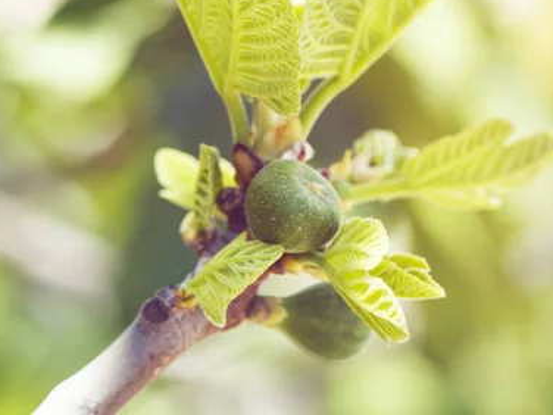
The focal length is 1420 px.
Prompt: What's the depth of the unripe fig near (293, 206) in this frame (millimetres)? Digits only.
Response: 299

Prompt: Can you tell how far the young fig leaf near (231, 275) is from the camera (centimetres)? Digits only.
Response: 29.2

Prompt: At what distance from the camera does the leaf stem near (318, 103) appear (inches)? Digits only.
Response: 13.7

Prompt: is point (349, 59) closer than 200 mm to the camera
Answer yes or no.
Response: no

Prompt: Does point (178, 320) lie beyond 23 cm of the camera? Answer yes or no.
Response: yes

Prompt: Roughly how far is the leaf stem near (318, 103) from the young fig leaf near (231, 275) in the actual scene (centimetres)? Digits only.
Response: 6.8

